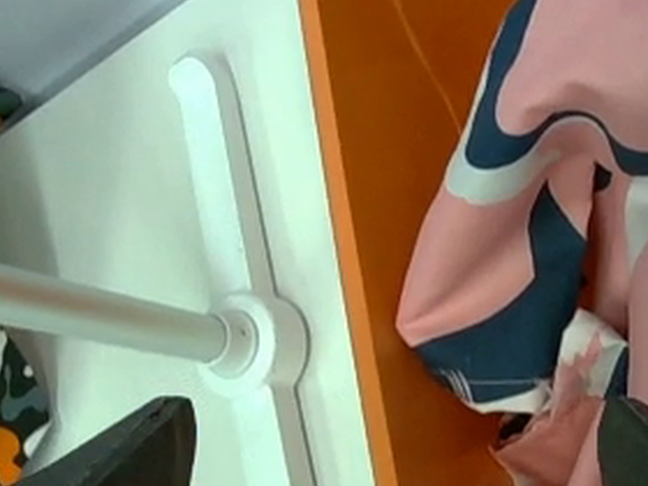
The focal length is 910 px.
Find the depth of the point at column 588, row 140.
It's 216 millimetres away.
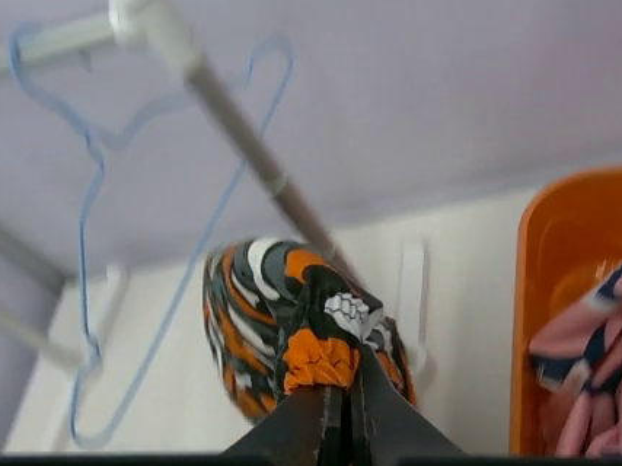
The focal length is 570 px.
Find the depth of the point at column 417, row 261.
It's 768 millimetres away.
